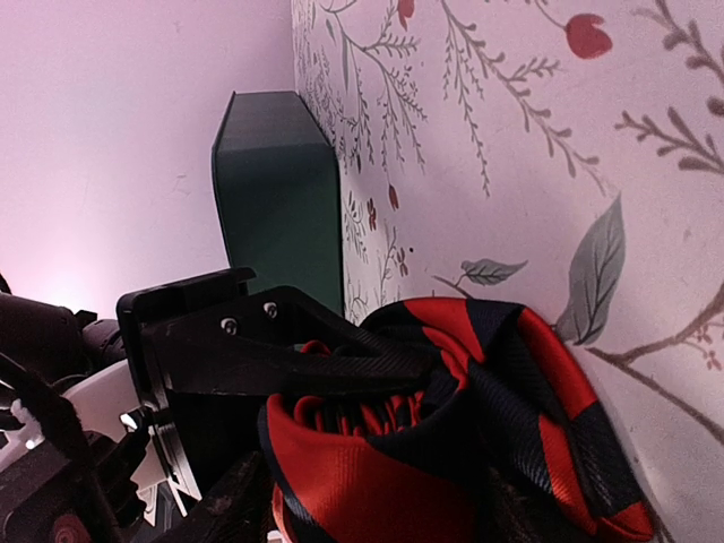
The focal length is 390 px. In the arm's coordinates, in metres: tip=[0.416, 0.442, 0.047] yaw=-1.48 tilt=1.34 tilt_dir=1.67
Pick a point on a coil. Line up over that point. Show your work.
Coil: pixel (475, 375)
Where the gripper would land: (369, 466)
Gap right in the picture ≈ 0.004 m
Gap up in the picture ≈ 0.030 m
Picture right, in the arm's axes = (cos(yaw), sin(yaw)) = (cos(-1.48), sin(-1.48)) = (0.091, -0.996)
Picture up, in the arm's axes = (-sin(yaw), cos(yaw)) = (0.996, 0.091)
Move = gap right × picture right + gap up × picture up = 0.004 × (0.091, -0.996) + 0.030 × (0.996, 0.091) = (0.030, -0.001) m
Goal = tip + move = (0.416, 0.442) + (0.030, -0.001) = (0.446, 0.441) m
Distance to move = √(0.030² + (-0.001)²) = 0.030 m
Lined up to begin with (within 0.02 m)? 0.030 ≥ 0.02, so no
